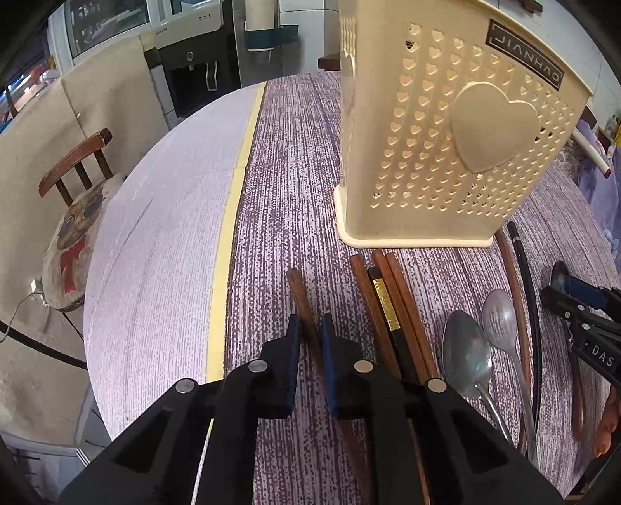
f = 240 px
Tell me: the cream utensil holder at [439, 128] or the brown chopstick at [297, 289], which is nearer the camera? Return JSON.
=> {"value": "cream utensil holder"}
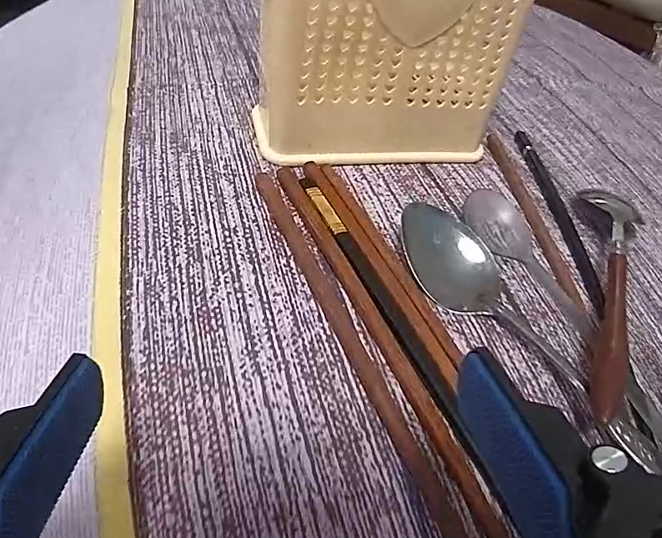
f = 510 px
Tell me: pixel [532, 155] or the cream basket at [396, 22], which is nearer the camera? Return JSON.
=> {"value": "cream basket at [396, 22]"}
